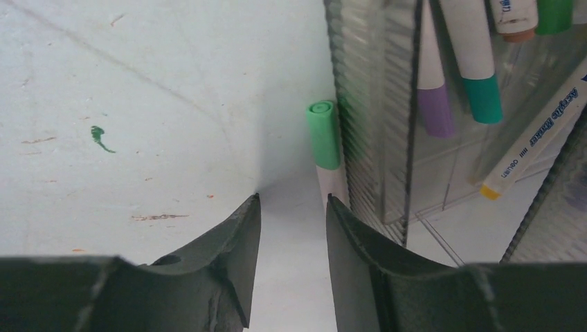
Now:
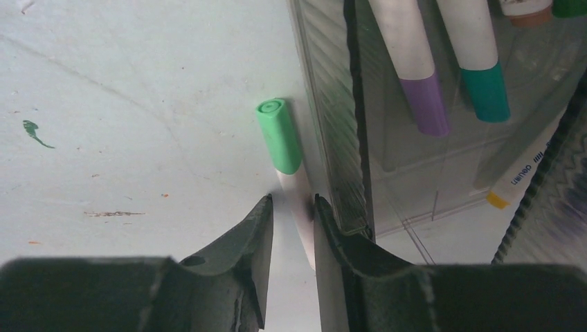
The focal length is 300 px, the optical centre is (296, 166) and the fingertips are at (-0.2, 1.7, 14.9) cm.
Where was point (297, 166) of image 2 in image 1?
[339, 162]
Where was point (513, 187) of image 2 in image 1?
[503, 179]
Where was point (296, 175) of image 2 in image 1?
[334, 171]
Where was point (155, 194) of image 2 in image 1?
[201, 196]
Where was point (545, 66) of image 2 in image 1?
[525, 74]
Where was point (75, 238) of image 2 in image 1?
[118, 244]
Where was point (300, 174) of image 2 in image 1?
[339, 170]
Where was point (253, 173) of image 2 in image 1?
[292, 172]
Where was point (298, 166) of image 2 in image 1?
[340, 162]
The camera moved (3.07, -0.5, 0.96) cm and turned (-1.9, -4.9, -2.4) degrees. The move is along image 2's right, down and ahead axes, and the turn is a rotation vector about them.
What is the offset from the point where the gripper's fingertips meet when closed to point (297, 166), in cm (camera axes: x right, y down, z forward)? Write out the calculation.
Match in image 1: (339, 162)
Lens distortion: small
Without the rotation = (339, 162) rotated by (1.9, 4.9, 2.4) degrees = (366, 154)
Disparity in x = 366 - 297 = 69 px
Pixels from centre = 366 - 296 = 70 px
Depth = (focal length * move right - pixels from centre * move ahead) / disparity = (300 * 3.07 - 70 * 0.96) / 69 = (921 - 67.2) / 69 = 853.8 / 69 = 12.4 cm
Right of the camera = (x - centre x) * depth / focal length = (297 - 296) * 12.4 / 300 = 0.0 cm
Down from the camera = (y - centre y) * depth / focal length = (166 - 166) * 12.4 / 300 = 0.0 cm
Offset = (right, down, depth) - fingertips = (0.0, 0.0, 12.4) - (-0.2, 1.7, 14.9) = (0.2, -1.7, -2.5) cm
Between the fingers? no
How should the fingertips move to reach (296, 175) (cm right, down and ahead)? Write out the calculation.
Match in image 1: (334, 171)
Lens distortion: small
Without the rotation = (334, 171) rotated by (1.9, 4.9, 2.4) degrees = (360, 163)
Disparity in x = 360 - 296 = 64 px
Pixels from centre = 360 - 296 = 64 px
Depth = (focal length * move right - pixels from centre * move ahead) / disparity = (300 * 3.07 - 64 * 0.96) / 64 = (921 - 61.44) / 64 = 859.56 / 64 = 13.4 cm
Right of the camera = (x - centre x) * depth / focal length = (296 - 296) * 13.4 / 300 = 0.0 cm
Down from the camera = (y - centre y) * depth / focal length = (175 - 166) * 13.4 / 300 = 0.4 cm
Offset = (right, down, depth) - fingertips = (0.0, 0.4, 13.4) - (-0.2, 1.7, 14.9) = (0.2, -1.3, -1.5) cm
Between the fingers? no
